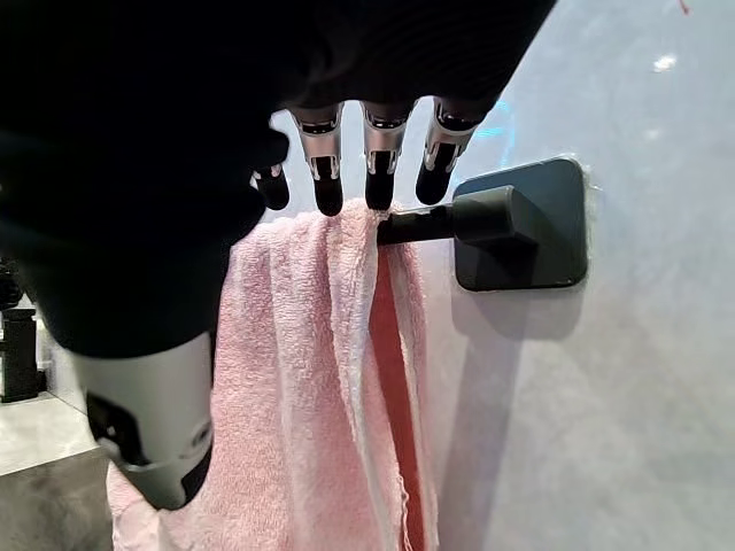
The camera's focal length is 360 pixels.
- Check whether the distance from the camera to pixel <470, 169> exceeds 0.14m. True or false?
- true
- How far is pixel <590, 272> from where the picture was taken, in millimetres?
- I'd say 216mm.
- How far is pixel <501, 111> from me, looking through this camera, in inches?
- About 10.2in from the camera.
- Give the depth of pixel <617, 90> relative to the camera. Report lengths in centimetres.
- About 21.6cm from the camera.
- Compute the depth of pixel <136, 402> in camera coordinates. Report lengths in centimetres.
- Looks like 6.3cm.
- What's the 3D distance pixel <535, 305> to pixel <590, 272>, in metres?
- Best guess: 0.036m.
